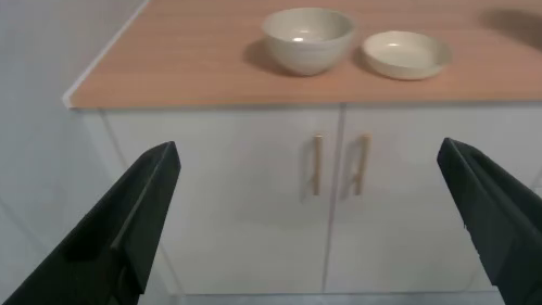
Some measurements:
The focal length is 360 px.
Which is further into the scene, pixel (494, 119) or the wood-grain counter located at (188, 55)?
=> the wood-grain counter located at (188, 55)
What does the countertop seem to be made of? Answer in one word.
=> Wood
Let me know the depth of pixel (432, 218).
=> approx. 68.0 centimetres
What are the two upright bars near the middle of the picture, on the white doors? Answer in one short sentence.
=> They are the handles of the cabinet doors.
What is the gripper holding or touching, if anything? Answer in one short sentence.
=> The gripper isn't holding or touching anything.
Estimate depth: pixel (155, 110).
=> approx. 53.5 centimetres
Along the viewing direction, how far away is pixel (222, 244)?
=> approx. 75.6 centimetres
